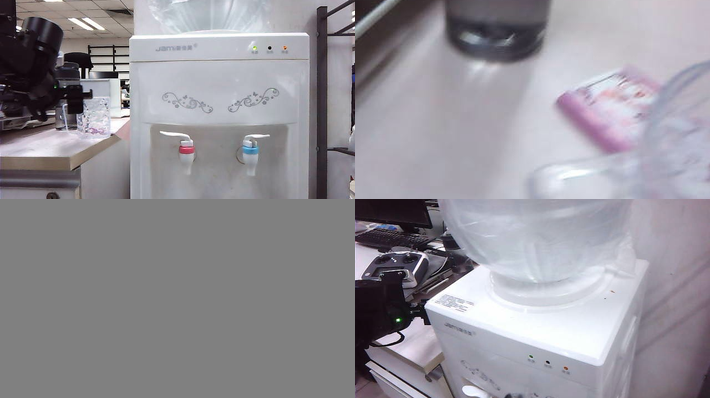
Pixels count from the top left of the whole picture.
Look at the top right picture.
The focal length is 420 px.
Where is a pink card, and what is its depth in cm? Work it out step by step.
Pixel: (610, 105)
Opposite edges: (585, 83), (641, 125)
Size in the image = sqrt((641 - 585)^2 + (125 - 83)^2) = 70 px
Real size ≈ 4.2 cm
Depth = focal length * real size / size in the image = 420 * 4.2 / 70 = 25.2 cm
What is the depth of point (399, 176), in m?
0.207
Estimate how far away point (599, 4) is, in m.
0.333
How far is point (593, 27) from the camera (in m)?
0.310
